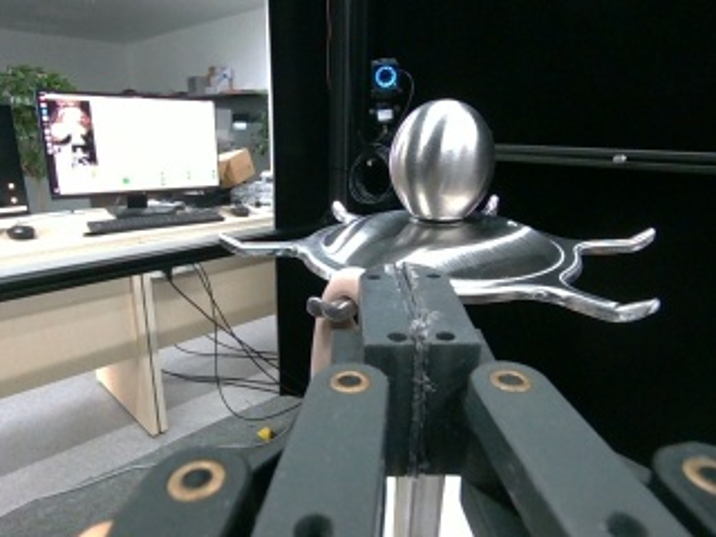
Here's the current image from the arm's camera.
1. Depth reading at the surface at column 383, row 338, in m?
The surface at column 383, row 338 sits about 0.08 meters away.
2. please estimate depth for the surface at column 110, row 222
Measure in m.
It's 1.67 meters away.
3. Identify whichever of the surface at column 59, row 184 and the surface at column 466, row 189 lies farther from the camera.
The surface at column 59, row 184 sits farther back.
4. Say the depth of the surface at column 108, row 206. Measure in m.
About 1.97 meters.
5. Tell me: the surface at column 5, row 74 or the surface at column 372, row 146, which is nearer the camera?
The surface at column 372, row 146 is nearer the lens.
